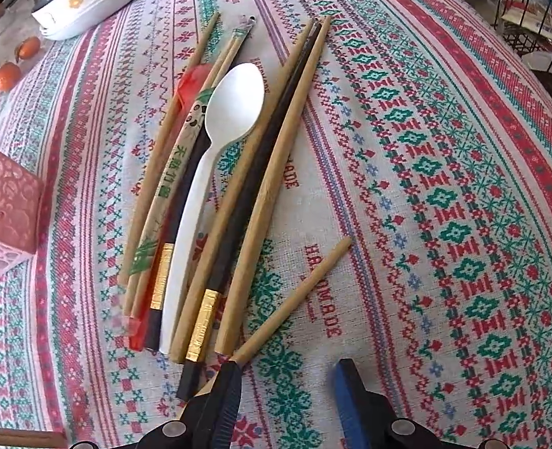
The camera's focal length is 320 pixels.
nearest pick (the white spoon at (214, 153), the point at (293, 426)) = the point at (293, 426)
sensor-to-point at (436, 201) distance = 0.13 meters
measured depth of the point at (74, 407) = 0.13 meters
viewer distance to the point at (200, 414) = 0.08 meters
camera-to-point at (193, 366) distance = 0.12 meters
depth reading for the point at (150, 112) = 0.19 meters
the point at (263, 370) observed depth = 0.12 meters
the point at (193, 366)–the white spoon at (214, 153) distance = 0.10 meters
